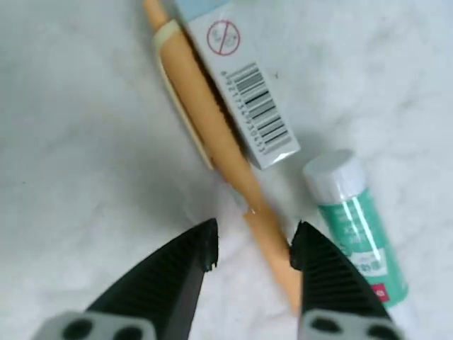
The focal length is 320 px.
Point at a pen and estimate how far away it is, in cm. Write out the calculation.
Pixel: (213, 135)
Edges: (211, 160), (238, 146)
Size in pixels = sqrt((238 - 211)**2 + (160 - 146)**2) = 30 px
Real size ~ 1.3 cm
Depth = focal length * real size / size in pixels = 320 * 1.3 / 30 = 13.9 cm
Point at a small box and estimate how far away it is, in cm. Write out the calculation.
Pixel: (244, 88)
Edges: (217, 86), (259, 65)
Size in pixels = sqrt((259 - 217)**2 + (86 - 65)**2) = 47 px
Real size ~ 1.8 cm
Depth = focal length * real size / size in pixels = 320 * 1.8 / 47 = 12.3 cm
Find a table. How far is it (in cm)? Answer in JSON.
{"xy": [71, 142], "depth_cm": 12.9}
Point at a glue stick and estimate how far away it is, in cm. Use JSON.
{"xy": [354, 220], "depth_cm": 12.9}
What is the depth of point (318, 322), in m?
0.08
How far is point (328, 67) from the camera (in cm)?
13.8
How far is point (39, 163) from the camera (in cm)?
12.9
